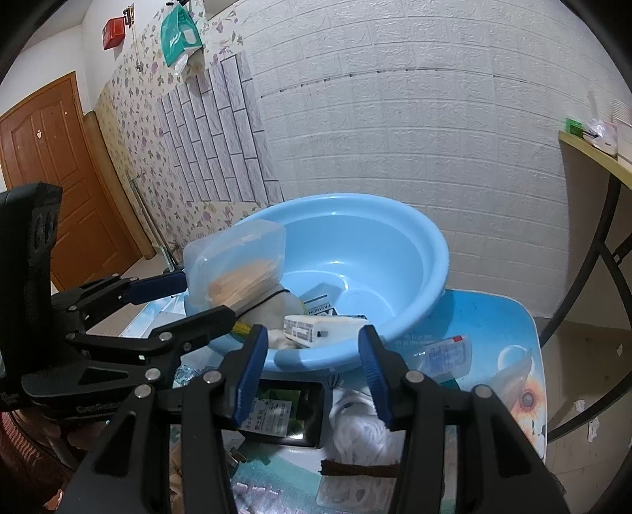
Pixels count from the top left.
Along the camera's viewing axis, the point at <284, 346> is 177 mm out.
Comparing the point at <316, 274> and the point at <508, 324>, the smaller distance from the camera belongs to the point at <508, 324>.
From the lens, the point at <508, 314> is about 215 mm away.
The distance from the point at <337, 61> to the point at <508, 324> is 678 mm.
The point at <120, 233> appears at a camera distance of 1653 mm.
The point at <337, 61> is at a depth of 465 mm.
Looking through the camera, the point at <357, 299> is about 289 mm away.
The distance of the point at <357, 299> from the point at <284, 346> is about 136 mm.
